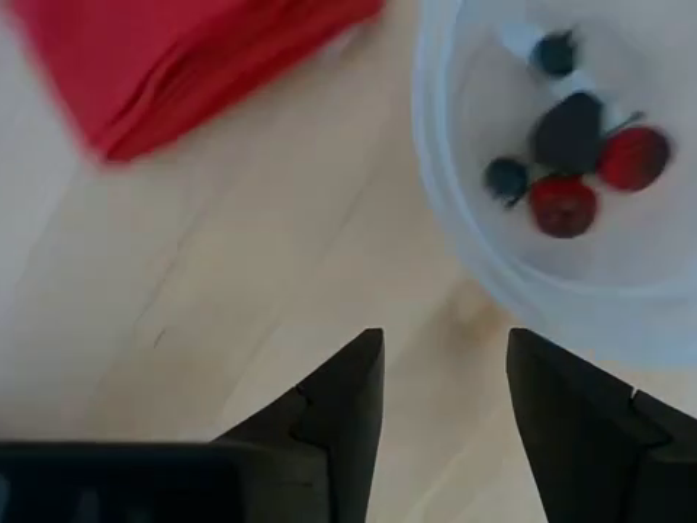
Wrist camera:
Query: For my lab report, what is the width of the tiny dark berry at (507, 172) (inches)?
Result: 0.6
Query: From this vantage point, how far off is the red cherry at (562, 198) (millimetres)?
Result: 164
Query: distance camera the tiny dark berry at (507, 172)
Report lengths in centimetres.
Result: 16.9
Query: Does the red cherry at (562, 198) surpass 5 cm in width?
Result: No.
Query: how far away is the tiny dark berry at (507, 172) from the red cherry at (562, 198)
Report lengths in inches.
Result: 0.8
